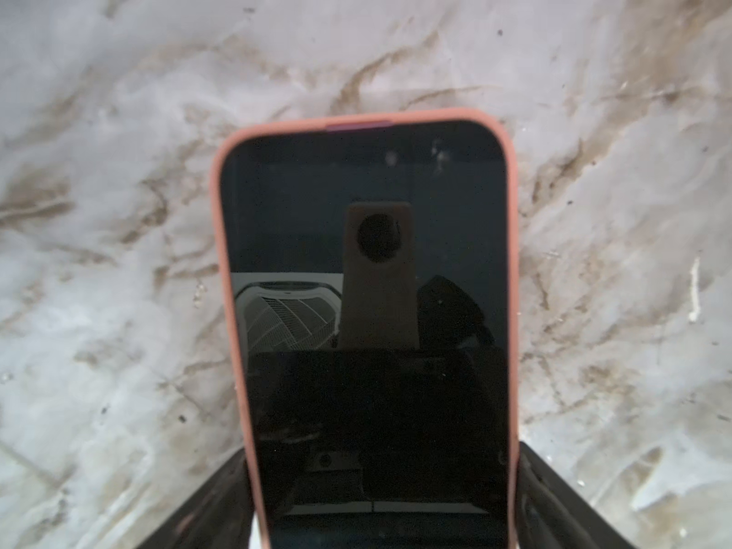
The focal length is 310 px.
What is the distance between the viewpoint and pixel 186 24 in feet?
0.28

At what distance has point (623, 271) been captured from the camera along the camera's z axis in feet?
0.28

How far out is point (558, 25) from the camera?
3.18 inches

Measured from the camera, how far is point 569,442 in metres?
0.09

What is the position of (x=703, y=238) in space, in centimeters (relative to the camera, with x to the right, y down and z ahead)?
(9.7, -1.0, 8.4)

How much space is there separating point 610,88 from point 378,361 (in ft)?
0.30

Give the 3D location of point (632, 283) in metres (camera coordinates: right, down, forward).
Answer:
(0.078, 0.003, 0.086)

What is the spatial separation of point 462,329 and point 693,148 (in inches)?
3.11

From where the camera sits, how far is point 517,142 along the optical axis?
84mm

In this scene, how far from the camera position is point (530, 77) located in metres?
0.08

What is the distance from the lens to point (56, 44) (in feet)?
0.28

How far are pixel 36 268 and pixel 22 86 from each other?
45 millimetres

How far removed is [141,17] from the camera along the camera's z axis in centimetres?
8.4

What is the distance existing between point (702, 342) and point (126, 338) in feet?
0.56

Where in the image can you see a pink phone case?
(360, 119)
